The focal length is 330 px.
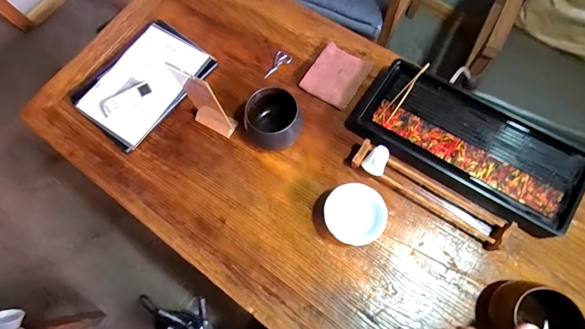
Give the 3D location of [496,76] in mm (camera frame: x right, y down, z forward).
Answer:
(790, -341, 1286)

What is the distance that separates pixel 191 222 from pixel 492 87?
48.73 inches

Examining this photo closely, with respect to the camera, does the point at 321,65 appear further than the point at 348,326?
Yes

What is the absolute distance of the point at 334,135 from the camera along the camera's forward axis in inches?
31.05

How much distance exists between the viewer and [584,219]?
705 mm

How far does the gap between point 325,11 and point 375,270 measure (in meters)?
0.959

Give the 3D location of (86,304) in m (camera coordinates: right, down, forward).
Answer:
(-0.884, 0.601, 1.420)

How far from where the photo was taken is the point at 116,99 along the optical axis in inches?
31.97

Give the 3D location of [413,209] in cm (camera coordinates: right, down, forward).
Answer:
(26.5, 9.8, 72.5)

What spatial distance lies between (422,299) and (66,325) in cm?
124.6

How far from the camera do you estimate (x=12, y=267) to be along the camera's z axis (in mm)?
1423

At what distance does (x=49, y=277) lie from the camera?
4.736 feet

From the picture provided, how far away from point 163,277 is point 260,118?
1014 millimetres

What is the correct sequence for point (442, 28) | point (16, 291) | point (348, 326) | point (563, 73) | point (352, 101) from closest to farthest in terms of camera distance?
point (348, 326) → point (352, 101) → point (563, 73) → point (16, 291) → point (442, 28)

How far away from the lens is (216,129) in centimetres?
80.3

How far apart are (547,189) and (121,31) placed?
110.1 centimetres

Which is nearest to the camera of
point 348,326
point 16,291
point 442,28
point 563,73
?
point 348,326

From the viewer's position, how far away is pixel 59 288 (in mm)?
1438

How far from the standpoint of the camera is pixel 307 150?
78.4 cm

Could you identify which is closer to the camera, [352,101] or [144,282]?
[352,101]

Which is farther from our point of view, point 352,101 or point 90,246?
point 90,246

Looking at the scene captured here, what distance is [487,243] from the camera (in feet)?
2.254

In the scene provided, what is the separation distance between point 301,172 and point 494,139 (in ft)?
1.425
